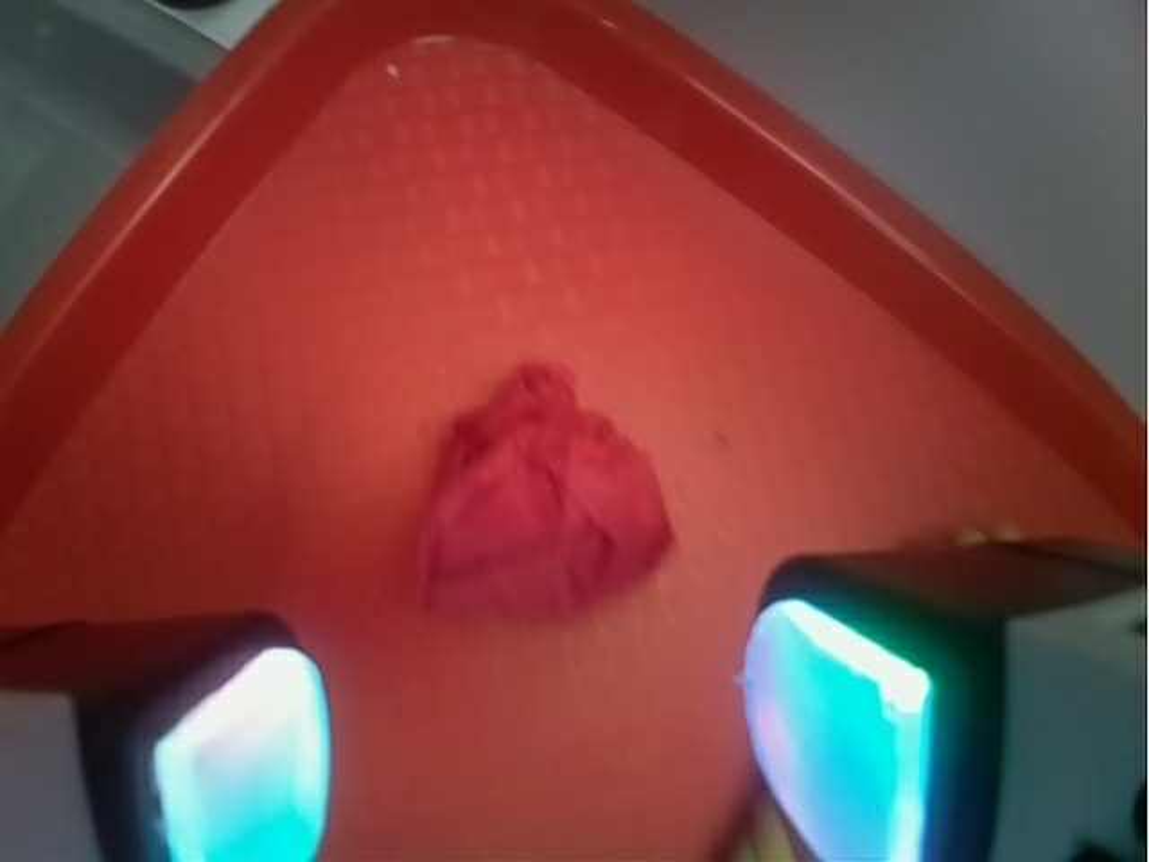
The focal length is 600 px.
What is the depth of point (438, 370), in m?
0.137
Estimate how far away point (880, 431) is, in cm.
15.1
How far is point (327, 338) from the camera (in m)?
0.134
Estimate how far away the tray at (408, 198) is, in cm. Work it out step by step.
Actual size ≈ 18.3 cm
Opposite edges: (336, 740), (810, 131)
Apparent size = √((810 - 336)² + (740 - 131)²) = 772 px
Depth = focal length × actual size / apparent size = 600 × 18.3 / 772 = 14.2 cm
